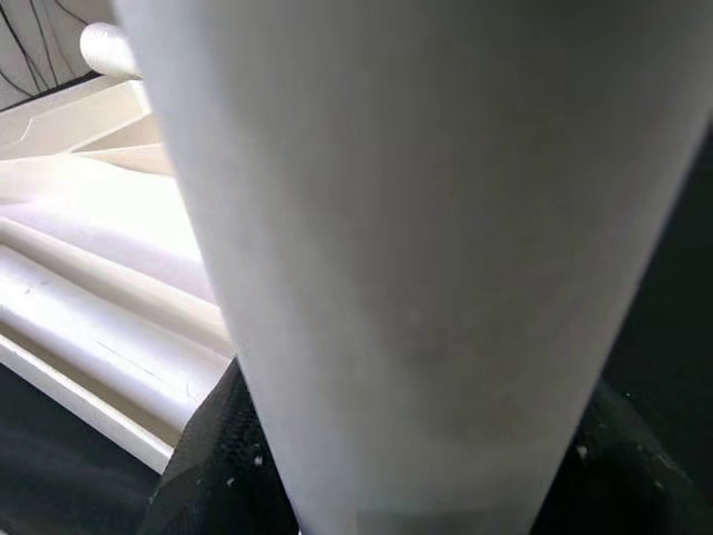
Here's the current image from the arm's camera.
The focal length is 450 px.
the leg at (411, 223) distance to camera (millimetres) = 46
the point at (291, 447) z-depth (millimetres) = 59
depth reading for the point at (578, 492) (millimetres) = 61
